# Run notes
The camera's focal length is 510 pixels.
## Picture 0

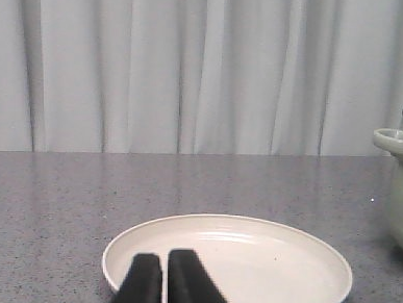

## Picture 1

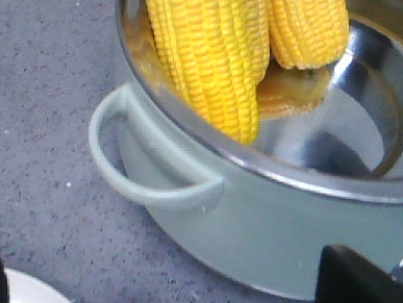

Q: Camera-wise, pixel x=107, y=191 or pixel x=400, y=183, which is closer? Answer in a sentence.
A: I'd say pixel x=400, y=183.
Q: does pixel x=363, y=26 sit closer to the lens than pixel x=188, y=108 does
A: Nope
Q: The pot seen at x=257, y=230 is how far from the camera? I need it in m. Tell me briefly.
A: About 0.248 meters.
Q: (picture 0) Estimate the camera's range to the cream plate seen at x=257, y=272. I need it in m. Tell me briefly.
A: Roughly 0.438 meters.
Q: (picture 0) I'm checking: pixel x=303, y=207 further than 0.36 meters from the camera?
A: Yep
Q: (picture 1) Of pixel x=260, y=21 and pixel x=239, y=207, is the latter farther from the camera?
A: Nope
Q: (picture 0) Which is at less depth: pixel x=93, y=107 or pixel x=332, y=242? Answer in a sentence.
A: Pixel x=332, y=242 is closer to the camera.
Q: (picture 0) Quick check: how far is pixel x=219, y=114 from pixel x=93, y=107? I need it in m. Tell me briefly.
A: approx 0.211 meters
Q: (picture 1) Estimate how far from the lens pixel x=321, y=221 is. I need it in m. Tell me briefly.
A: Around 0.230 meters.
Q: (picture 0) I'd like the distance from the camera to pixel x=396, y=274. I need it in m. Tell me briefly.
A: 0.466 meters from the camera.
